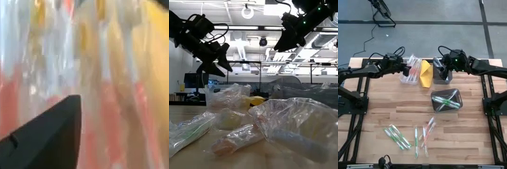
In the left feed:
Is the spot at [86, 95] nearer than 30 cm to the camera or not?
yep
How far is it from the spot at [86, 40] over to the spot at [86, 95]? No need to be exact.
3 cm
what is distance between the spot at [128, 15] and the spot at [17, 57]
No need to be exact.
8 cm
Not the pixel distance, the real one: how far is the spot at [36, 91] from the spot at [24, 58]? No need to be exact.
2 cm
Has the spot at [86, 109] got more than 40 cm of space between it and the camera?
nope
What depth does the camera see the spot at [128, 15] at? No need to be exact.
20 cm
